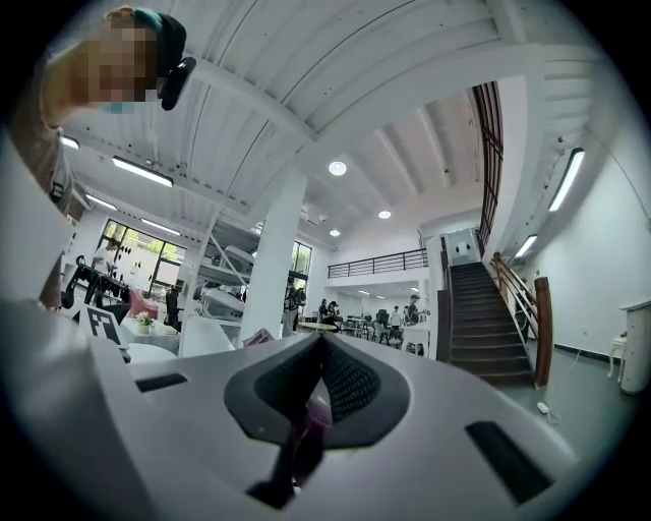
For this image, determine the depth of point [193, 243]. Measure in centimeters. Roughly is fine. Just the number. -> 466
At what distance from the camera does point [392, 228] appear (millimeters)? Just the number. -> 7144
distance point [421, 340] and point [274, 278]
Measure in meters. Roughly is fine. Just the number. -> 2.24
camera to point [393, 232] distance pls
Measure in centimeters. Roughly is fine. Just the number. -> 705
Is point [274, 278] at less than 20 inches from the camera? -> Nope.
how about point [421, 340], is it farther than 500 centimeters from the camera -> Nope.
